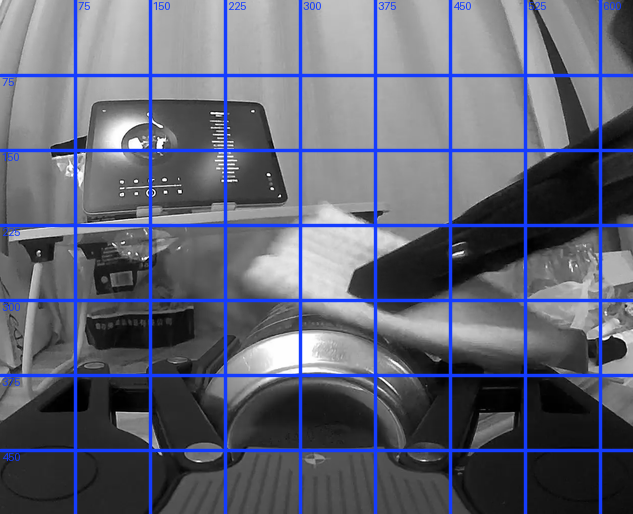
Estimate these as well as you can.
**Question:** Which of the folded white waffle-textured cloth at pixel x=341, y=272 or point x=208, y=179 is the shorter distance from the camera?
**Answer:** The folded white waffle-textured cloth at pixel x=341, y=272.

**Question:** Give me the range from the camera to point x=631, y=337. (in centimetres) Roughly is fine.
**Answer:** 60 centimetres.

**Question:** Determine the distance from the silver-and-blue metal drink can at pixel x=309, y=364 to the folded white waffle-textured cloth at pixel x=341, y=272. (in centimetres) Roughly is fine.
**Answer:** 5 centimetres.

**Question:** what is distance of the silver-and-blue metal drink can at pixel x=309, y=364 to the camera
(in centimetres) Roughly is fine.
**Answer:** 9 centimetres.

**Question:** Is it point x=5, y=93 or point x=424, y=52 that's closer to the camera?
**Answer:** Point x=5, y=93.

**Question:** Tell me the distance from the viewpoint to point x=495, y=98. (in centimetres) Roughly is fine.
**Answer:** 92 centimetres.

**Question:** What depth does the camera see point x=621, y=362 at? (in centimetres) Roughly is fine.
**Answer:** 53 centimetres.

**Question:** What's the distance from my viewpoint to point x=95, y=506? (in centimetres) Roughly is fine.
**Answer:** 4 centimetres.

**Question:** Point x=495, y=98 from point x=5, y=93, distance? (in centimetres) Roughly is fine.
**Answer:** 123 centimetres.

